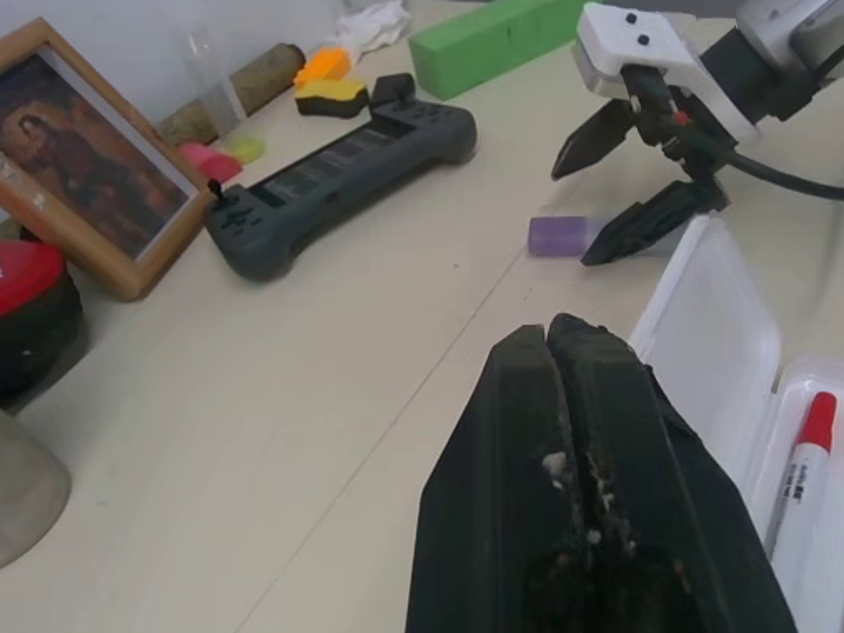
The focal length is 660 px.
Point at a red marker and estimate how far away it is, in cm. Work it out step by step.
Location: (801, 497)
Edge pixels: (780, 492), (821, 502)
Span in the image = sqrt((821 - 780)^2 + (502 - 492)^2) = 42 px
True span ≈ 1.7 cm
Depth = focal length * true span / span in the image = 660 * 1.7 / 42 = 26.7 cm
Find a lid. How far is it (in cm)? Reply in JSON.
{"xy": [708, 335], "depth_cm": 27.8}
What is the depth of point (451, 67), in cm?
59.4
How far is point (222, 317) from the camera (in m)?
0.435
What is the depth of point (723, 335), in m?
0.290
